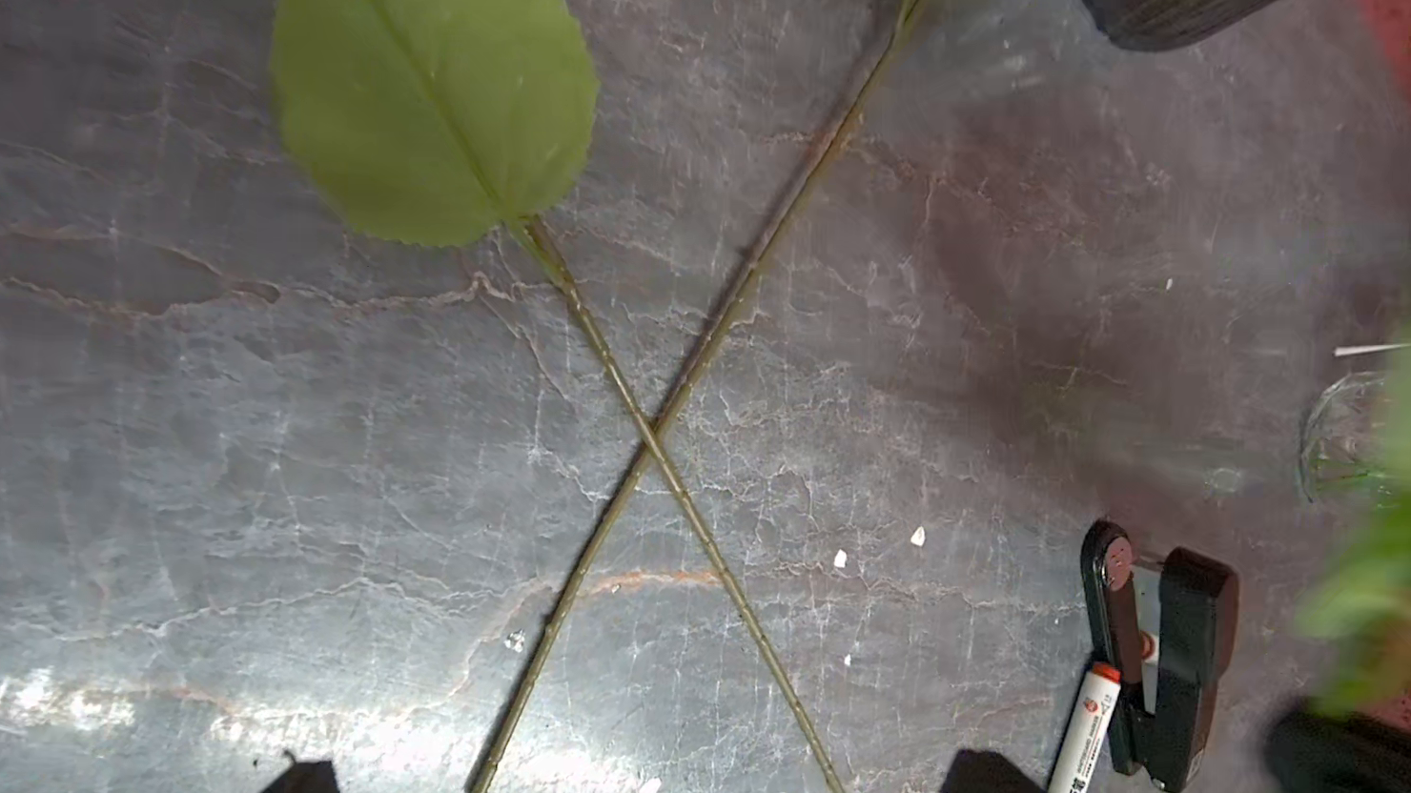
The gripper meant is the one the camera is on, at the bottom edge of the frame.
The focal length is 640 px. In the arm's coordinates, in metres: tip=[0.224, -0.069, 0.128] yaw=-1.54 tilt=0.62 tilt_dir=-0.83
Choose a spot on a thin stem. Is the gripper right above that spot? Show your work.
Thin stem: pixel (739, 295)
Where the gripper would land: (462, 566)
Offset right in the picture ≈ 0.101 m
Offset up in the picture ≈ 0.083 m
Picture right, in the arm's axes = (cos(yaw), sin(yaw)) = (cos(-1.54), sin(-1.54)) = (0.031, -1.000)
Picture up, in the arm's axes = (-sin(yaw), cos(yaw)) = (1.000, 0.031)
Move = offset right · picture right + offset up · picture up = 0.101 · (0.031, -1.000) + 0.083 · (1.000, 0.031) = (0.086, -0.098) m
Goal = tip + move = (0.224, -0.069) + (0.086, -0.098) = (0.310, -0.167) m
Distance to move = √(0.086² + (-0.098)²) = 0.130 m
Lined up (within 0.02 m)? 0.130 ≥ 0.02, so no
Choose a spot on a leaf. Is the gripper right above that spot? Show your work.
Leaf: pixel (434, 77)
Where the gripper would land: (462, 566)
Offset right in the picture ≈ -0.014 m
Offset up in the picture ≈ 0.118 m
Picture right, in the arm's axes = (cos(yaw), sin(yaw)) = (cos(-1.54), sin(-1.54)) = (0.031, -1.000)
Picture up, in the arm's axes = (-sin(yaw), cos(yaw)) = (1.000, 0.031)
Move = offset right · picture right + offset up · picture up = -0.014 · (0.031, -1.000) + 0.118 · (1.000, 0.031) = (0.118, 0.018) m
Goal = tip + move = (0.224, -0.069) + (0.118, 0.018) = (0.342, -0.051) m
Distance to move = √(0.118² + 0.018²) = 0.119 m
Lined up (within 0.02 m)? 0.119 ≥ 0.02, so no
